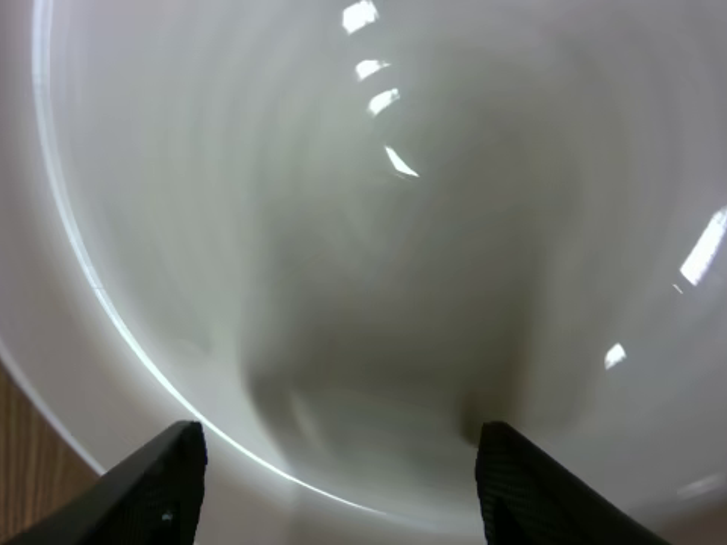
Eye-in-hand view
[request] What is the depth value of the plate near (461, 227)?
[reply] about 3.6 in
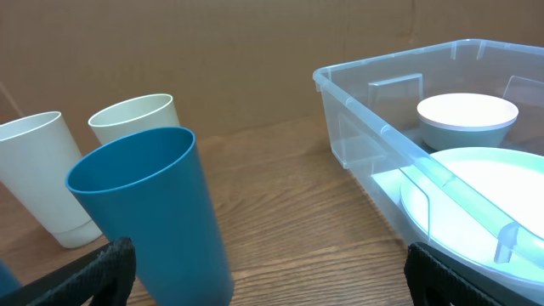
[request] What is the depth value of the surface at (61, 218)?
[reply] about 13.4 in
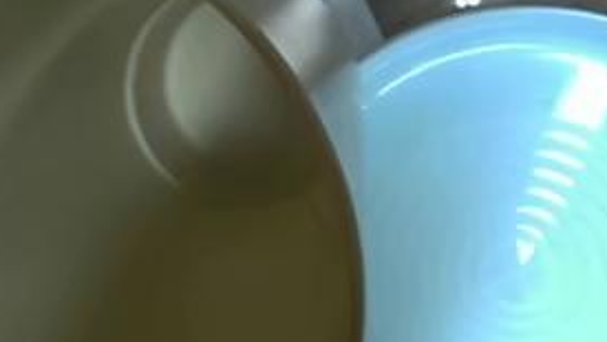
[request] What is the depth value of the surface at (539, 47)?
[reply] about 9.4 in
